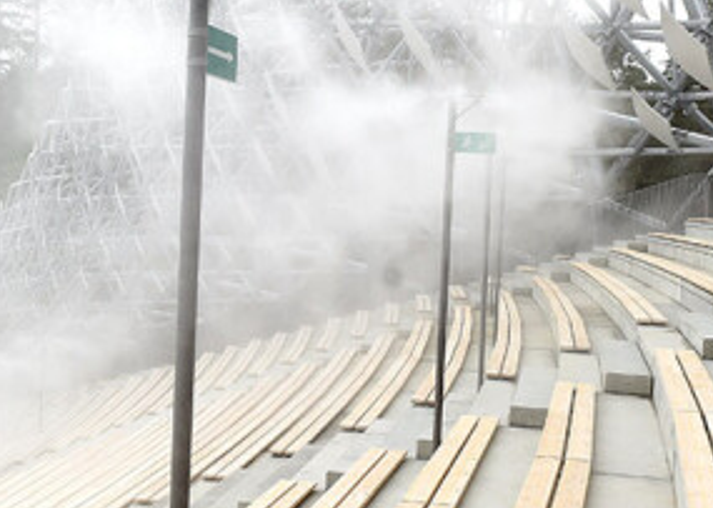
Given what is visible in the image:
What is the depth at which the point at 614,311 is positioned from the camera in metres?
12.4

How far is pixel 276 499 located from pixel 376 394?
14.6 ft

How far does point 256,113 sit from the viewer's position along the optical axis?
26578 mm

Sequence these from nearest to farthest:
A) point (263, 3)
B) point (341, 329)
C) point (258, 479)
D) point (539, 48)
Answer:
point (258, 479), point (341, 329), point (539, 48), point (263, 3)

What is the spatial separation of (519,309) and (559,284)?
8.51 ft

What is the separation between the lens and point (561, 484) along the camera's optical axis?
543 cm

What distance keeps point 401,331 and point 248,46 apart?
12.7 meters

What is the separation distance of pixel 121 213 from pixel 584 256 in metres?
11.2

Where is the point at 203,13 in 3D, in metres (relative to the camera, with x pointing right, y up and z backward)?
(-0.52, 0.82, -3.64)

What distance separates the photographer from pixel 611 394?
26.2ft

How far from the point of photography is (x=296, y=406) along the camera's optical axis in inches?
497

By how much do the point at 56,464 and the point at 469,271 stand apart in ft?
35.7

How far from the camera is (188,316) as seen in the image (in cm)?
365

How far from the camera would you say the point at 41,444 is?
706 inches

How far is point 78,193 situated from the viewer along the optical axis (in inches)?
1127

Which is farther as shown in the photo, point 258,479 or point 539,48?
point 539,48

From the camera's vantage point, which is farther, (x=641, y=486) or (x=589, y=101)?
(x=589, y=101)

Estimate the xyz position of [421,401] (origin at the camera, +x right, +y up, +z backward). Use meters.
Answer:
(0.62, -1.40, -10.22)

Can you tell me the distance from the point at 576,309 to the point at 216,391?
5.44m

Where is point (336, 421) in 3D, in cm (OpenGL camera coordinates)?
(-21, -182, -1173)

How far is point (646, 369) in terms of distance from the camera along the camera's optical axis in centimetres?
815

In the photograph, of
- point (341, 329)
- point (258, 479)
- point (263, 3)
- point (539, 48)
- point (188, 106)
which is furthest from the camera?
point (263, 3)

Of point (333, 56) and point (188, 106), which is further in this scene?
point (333, 56)
